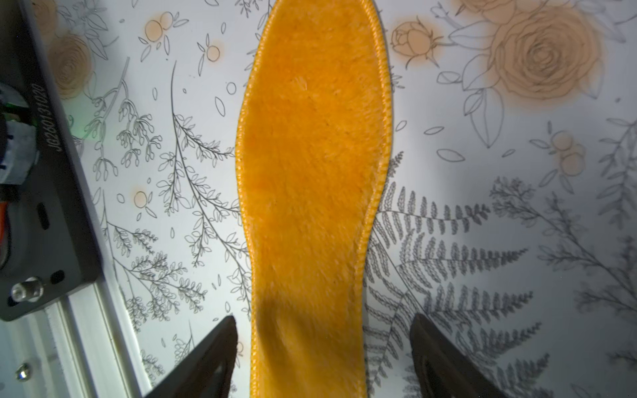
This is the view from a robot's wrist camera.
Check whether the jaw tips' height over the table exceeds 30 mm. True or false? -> False
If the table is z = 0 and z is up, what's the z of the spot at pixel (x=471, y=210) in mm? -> 0 mm
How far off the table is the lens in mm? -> 112 mm
